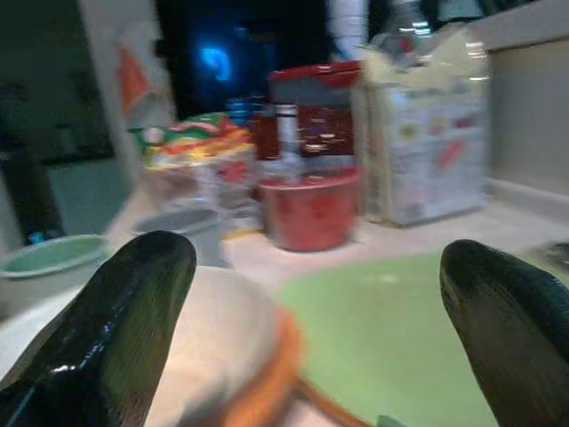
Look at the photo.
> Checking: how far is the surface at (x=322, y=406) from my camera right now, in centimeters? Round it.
22
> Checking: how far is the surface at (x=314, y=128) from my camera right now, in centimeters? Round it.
53
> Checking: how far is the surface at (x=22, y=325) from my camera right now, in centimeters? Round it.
22
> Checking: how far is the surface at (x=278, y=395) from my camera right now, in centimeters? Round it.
17
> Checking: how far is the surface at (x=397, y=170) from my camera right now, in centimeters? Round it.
47
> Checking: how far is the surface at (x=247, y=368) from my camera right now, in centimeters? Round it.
17
